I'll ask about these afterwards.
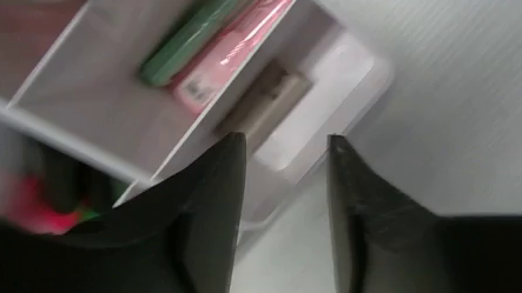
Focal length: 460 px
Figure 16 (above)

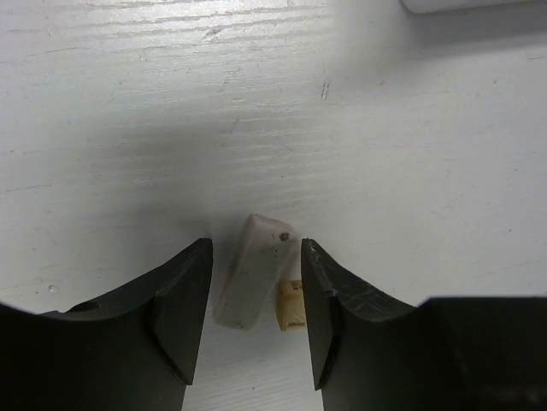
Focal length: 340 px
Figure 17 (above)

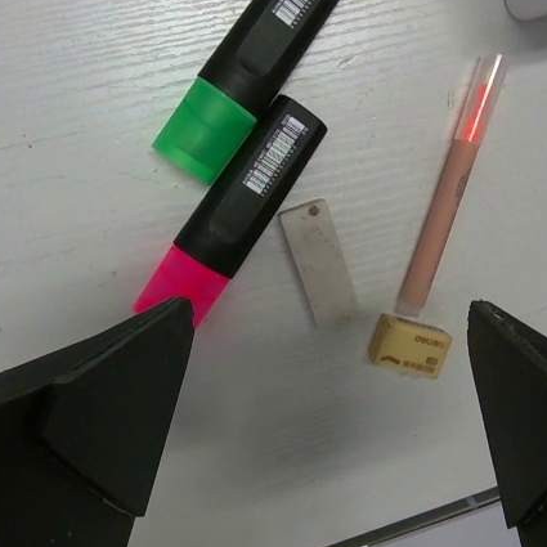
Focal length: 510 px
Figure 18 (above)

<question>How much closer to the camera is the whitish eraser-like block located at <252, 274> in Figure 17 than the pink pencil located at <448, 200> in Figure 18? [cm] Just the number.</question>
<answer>6.7</answer>
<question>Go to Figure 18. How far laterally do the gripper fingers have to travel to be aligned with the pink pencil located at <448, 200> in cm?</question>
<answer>right by 5.0</answer>
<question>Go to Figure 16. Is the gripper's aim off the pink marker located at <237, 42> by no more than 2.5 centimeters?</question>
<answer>nope</answer>
